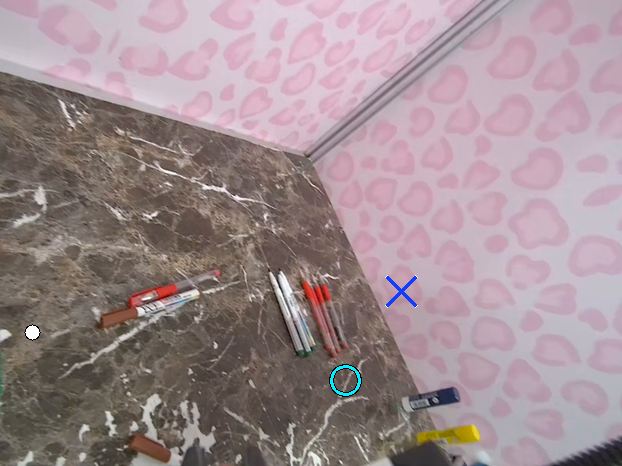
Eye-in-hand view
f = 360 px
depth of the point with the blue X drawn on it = 900 millimeters
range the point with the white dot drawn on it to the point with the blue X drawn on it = 778 millimeters
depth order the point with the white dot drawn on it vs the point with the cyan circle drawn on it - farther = the point with the cyan circle drawn on it
